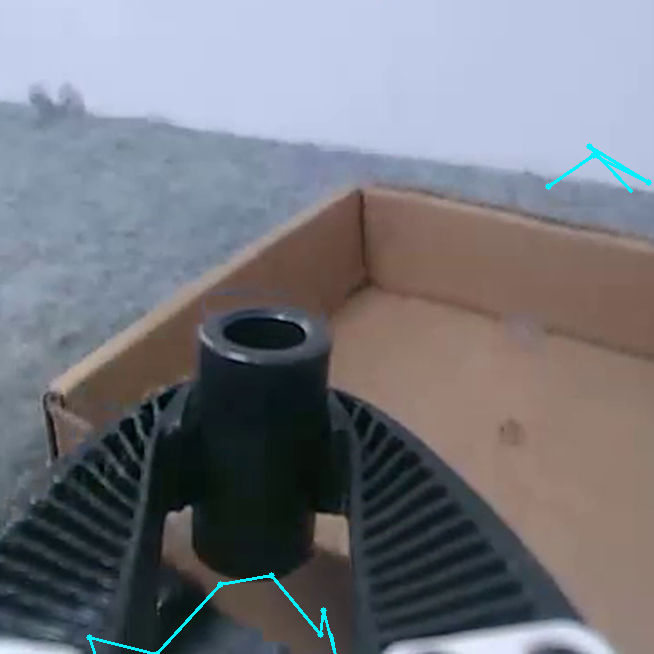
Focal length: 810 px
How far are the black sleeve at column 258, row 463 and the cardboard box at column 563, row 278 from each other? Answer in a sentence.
It comes to 18.6 cm.

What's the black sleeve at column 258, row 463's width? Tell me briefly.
Probably around 2.1 cm.

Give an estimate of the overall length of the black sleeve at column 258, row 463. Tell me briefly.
Around 3.8 cm, longest side.

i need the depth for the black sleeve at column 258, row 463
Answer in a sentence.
The camera is 10.9 cm from the black sleeve at column 258, row 463.

